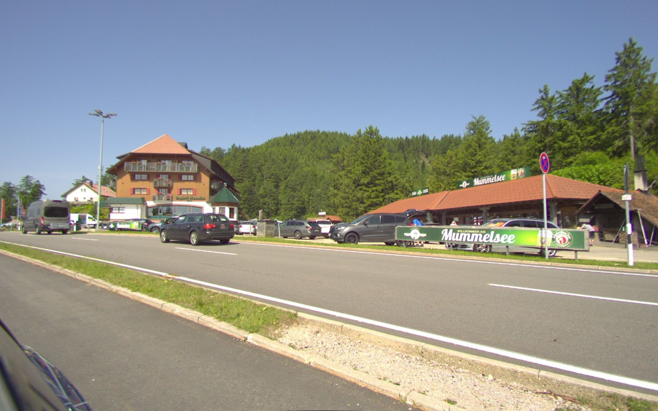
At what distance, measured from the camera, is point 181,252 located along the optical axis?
12393mm

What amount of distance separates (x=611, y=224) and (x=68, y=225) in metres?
40.1

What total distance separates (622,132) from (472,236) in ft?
183

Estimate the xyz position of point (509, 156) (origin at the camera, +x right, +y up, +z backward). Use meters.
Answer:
(39.90, 10.11, -73.34)

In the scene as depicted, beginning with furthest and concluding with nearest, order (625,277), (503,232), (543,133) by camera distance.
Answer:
(543,133)
(503,232)
(625,277)

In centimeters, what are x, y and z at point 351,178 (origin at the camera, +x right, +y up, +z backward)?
(526, 489, -6569)

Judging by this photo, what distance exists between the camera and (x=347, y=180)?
68.2 metres

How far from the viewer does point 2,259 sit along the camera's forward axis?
1083 centimetres

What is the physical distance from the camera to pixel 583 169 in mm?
36355

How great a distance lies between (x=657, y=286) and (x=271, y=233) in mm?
14684

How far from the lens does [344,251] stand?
1289cm

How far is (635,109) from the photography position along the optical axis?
46.5 meters

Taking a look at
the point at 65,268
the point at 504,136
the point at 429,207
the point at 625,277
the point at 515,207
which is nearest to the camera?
the point at 625,277

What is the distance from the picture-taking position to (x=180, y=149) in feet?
229

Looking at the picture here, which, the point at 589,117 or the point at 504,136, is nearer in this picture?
the point at 589,117

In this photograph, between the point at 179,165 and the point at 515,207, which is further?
the point at 179,165

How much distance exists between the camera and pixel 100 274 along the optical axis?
23.9ft

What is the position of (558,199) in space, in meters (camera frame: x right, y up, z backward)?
(17.23, 0.34, -25.16)

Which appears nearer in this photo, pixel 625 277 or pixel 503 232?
pixel 625 277

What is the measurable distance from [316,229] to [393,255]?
13.8 metres

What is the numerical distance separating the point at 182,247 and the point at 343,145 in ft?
193

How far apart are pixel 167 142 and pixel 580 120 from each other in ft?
245

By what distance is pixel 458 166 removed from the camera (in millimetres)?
70884
